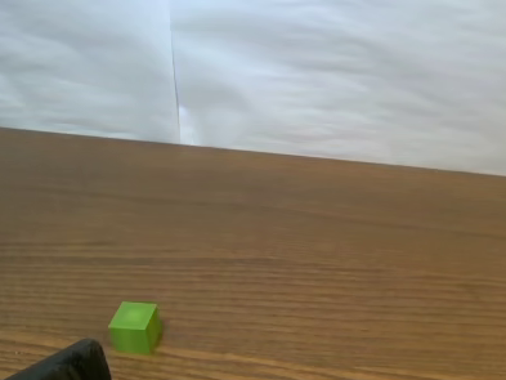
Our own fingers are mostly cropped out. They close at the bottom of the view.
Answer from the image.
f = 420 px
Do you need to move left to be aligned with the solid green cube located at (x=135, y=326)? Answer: Yes.
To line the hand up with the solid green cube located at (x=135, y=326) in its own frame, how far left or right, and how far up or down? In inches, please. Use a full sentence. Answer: Aligning the claw with the solid green cube located at (x=135, y=326) in the gripper's own frame takes 5.0 inches to the left and 4.8 inches down.
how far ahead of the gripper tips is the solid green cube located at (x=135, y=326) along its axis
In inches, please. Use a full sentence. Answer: The solid green cube located at (x=135, y=326) lies ahead of the gripper tips, along the gripper axis, by 6.1 inches.
